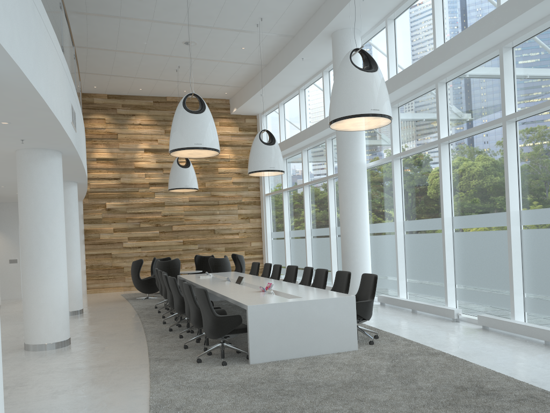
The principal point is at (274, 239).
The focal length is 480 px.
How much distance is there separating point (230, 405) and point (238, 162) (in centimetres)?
1374

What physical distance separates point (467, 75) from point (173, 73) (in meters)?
9.33

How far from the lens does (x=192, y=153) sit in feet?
27.1

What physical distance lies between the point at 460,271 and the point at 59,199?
22.5 feet

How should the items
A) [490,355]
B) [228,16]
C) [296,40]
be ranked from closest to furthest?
1. [490,355]
2. [228,16]
3. [296,40]

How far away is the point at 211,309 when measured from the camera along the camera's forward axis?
589 cm

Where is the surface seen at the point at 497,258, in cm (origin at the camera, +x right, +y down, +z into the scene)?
(352, 30, 753)

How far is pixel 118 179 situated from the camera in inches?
639

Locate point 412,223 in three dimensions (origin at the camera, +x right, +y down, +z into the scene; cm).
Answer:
(282, -33, 977)

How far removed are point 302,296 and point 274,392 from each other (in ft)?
6.42

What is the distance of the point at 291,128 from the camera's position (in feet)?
51.1

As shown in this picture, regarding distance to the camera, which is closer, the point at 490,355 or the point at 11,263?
the point at 490,355

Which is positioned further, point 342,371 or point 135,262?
point 135,262

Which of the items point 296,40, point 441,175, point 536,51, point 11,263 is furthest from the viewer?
point 11,263

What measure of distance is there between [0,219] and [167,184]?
5.36 metres

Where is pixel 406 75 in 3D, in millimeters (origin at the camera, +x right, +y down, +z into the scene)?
(2426, -3026, 8800)

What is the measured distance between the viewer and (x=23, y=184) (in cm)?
729

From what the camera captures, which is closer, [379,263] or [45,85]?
[45,85]

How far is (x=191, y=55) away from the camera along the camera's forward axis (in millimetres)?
13102

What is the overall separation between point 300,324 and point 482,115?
15.2 ft

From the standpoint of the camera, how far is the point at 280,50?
1306 centimetres

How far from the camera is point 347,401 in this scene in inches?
174

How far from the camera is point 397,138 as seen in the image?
1008cm
